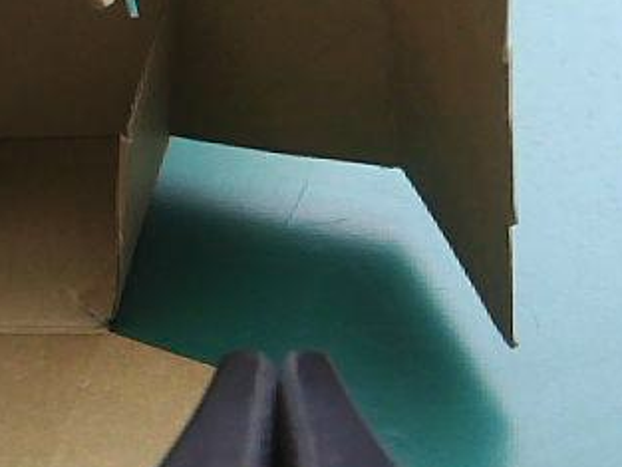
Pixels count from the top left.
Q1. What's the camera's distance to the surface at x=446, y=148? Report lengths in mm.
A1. about 320 mm

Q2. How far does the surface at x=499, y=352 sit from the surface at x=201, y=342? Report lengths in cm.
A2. about 10.4 cm

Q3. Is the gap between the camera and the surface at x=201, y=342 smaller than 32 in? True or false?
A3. true

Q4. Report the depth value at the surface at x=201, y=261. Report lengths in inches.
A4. about 15.2 in

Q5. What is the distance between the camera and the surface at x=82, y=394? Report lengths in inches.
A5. about 13.2 in

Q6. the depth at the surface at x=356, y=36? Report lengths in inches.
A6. about 13.4 in

